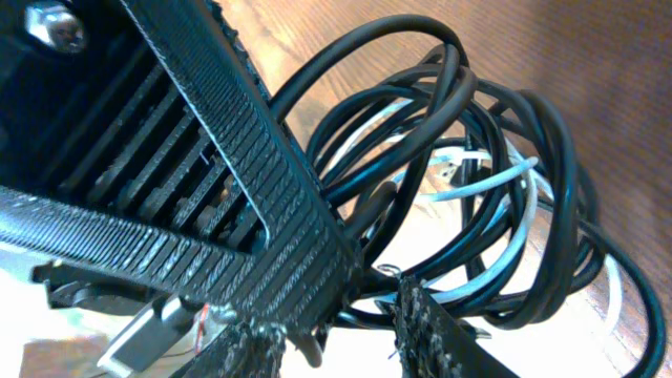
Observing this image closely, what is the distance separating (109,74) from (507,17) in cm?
25.6

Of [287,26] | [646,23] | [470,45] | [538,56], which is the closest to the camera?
[646,23]

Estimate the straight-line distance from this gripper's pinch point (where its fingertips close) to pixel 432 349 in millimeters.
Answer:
41

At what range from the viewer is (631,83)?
17.5 centimetres

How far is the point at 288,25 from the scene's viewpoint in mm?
444

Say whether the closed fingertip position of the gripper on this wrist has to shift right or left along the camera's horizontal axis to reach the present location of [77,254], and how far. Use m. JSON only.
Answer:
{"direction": "left", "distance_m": 0.039}

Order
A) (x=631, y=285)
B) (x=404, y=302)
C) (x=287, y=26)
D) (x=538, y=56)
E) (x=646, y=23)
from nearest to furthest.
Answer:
(x=404, y=302) → (x=631, y=285) → (x=646, y=23) → (x=538, y=56) → (x=287, y=26)

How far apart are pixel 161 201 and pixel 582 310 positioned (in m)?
0.20

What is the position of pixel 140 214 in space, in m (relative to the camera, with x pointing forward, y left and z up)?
(0.055, 0.031, -0.004)

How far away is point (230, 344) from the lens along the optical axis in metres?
0.06

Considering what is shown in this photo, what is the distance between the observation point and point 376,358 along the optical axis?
0.788 ft

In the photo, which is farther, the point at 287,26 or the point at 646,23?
the point at 287,26

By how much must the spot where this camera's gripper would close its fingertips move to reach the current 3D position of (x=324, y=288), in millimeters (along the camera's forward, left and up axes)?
(-42, 1, 19)

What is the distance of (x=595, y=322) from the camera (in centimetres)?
16.2

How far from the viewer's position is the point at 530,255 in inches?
7.42

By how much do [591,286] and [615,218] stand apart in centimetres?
3.5

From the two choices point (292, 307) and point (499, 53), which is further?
point (499, 53)

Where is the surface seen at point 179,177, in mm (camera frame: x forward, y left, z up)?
(54, 24, 1)

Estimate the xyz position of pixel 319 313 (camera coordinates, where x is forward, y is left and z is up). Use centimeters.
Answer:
(5.3, 0.2, -2.0)

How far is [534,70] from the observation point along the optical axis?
8.31 inches

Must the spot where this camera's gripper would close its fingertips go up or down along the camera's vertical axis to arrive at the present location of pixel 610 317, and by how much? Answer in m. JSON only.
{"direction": "down", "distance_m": 0.025}

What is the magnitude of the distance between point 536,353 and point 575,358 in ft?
0.06

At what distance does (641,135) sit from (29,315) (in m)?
0.41

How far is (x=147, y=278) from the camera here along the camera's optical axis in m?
0.05

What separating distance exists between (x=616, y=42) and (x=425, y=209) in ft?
0.47

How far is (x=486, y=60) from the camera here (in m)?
0.24

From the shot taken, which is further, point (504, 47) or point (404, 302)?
point (504, 47)
